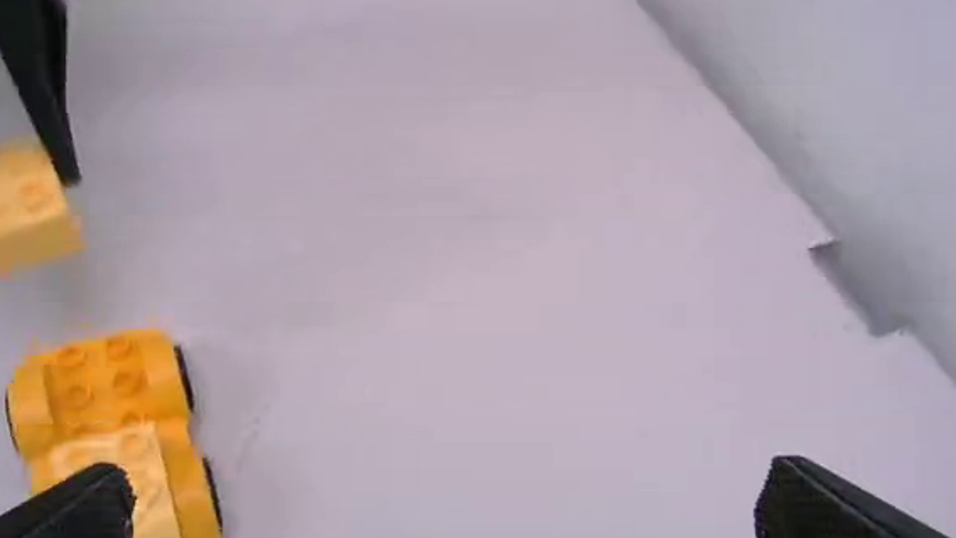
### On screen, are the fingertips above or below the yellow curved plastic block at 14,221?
Below.

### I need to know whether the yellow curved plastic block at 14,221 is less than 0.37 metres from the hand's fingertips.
Yep.

